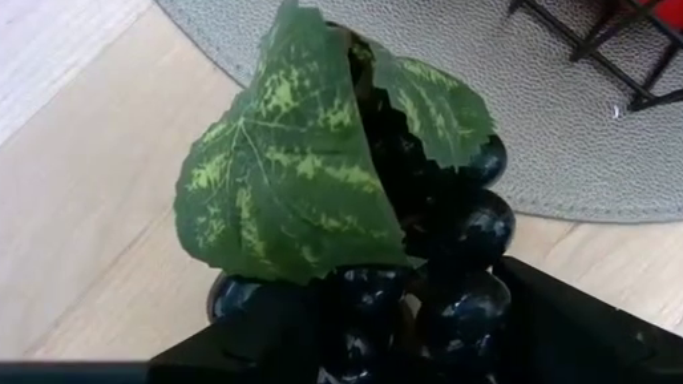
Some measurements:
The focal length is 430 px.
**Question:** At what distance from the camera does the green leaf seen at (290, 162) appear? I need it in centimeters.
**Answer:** 7.4 centimeters

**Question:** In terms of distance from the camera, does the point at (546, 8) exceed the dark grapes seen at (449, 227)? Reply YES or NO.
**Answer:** YES

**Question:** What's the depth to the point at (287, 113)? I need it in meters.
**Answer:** 0.074 meters

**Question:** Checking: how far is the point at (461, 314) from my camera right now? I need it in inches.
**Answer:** 3.1 inches

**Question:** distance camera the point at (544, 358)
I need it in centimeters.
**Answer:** 7.5 centimeters

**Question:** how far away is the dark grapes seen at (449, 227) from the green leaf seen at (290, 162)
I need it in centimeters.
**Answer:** 3.3 centimeters

